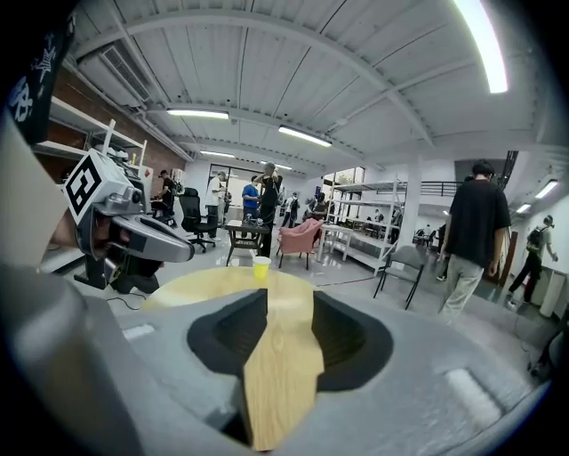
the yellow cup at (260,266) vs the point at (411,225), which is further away the point at (411,225)
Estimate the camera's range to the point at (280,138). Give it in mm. 3482 millimetres
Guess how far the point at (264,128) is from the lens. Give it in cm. 302.0 centimetres
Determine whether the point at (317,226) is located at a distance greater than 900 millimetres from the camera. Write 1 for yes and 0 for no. 1
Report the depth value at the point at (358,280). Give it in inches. 83.3 inches
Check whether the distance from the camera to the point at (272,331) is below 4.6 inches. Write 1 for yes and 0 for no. 0
